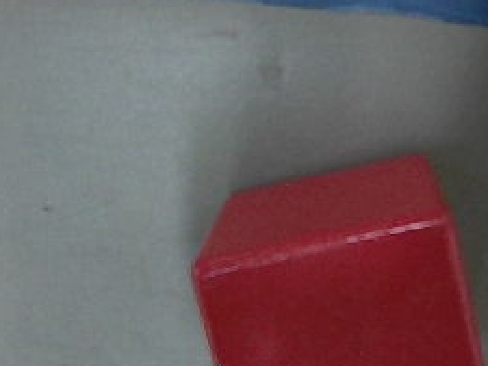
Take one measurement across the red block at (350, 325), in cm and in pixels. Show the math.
Real size ≈ 4.8 cm
Edge pixels: (213, 353), (469, 301)
Apparent size = √((469 − 213)² + (353 − 301)²) = 261 px
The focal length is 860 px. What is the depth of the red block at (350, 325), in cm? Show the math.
Depth = focal length × real size / apparent size = 860 × 4.8 / 261 = 15.8 cm
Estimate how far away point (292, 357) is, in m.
0.16
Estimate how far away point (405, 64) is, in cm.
19.5
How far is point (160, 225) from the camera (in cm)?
20.3
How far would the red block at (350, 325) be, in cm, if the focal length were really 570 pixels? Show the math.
Depth = focal length × real size / apparent size = 570 × 4.8 / 261 = 10.5 cm
